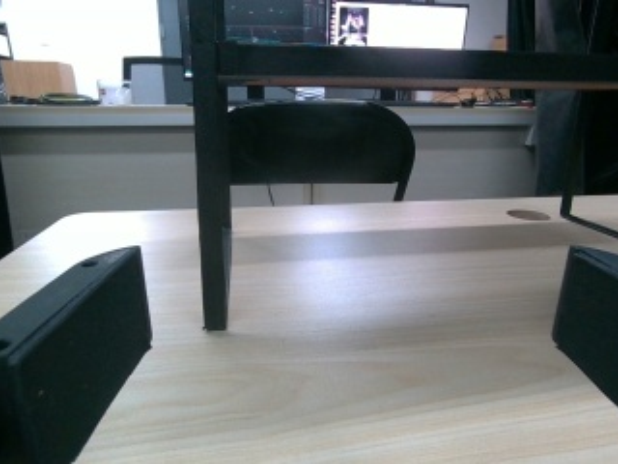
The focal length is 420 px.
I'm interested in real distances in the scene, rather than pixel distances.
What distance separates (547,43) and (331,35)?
2.712 feet

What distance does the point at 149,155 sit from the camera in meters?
1.46

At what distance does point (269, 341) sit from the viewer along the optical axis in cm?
26.5

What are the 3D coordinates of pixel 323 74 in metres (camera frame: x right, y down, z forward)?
(0.009, -0.095, 0.254)

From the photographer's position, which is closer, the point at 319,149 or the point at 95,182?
the point at 319,149

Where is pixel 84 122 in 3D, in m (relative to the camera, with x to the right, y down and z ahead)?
(-0.740, -0.359, 1.373)

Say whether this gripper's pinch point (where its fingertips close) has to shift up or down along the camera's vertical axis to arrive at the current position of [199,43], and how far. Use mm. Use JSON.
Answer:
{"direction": "up", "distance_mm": 111}

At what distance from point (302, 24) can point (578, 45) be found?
1017 mm

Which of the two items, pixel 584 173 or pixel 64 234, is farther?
pixel 584 173

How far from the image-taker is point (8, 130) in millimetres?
1330

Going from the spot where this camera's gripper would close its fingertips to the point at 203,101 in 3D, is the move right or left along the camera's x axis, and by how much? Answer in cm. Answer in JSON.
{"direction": "left", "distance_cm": 6.9}

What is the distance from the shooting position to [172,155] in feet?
4.85

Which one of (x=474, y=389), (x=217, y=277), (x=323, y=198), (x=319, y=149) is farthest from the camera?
(x=323, y=198)

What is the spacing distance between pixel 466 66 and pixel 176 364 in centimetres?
24.8

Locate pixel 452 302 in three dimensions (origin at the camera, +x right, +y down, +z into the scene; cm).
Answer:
(10.8, 5.3, 31.6)

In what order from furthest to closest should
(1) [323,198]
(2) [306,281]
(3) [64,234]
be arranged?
(1) [323,198] > (3) [64,234] > (2) [306,281]

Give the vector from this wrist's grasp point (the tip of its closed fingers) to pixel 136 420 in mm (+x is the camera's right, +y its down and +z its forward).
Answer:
(-91, 82, 84)

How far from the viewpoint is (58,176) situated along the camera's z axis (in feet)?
4.62

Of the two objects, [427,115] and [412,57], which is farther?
[427,115]

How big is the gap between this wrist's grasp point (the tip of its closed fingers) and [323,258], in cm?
29.0

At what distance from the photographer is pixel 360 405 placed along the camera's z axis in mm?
209

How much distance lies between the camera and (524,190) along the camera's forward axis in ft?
5.41

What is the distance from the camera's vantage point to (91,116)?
137.0 centimetres

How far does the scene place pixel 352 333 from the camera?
0.27 m

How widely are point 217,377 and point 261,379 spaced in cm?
2.5

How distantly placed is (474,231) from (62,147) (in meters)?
1.38

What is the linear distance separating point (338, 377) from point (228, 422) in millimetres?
64
